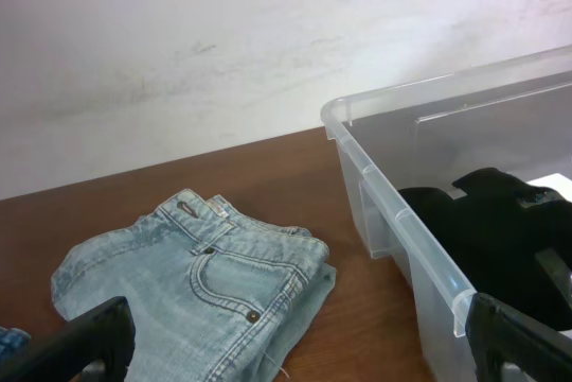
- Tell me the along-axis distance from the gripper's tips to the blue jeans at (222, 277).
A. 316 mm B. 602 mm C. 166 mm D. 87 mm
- C. 166 mm
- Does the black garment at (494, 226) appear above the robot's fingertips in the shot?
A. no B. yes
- B. yes
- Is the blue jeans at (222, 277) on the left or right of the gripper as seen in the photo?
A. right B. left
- B. left
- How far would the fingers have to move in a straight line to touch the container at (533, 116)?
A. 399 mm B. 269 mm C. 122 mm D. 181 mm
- A. 399 mm
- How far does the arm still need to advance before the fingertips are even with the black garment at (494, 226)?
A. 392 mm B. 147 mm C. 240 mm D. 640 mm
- B. 147 mm
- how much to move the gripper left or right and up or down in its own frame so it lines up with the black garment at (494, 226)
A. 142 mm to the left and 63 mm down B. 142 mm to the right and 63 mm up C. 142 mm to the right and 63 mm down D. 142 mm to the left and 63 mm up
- C. 142 mm to the right and 63 mm down
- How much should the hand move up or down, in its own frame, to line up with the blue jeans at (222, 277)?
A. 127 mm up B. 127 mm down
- B. 127 mm down
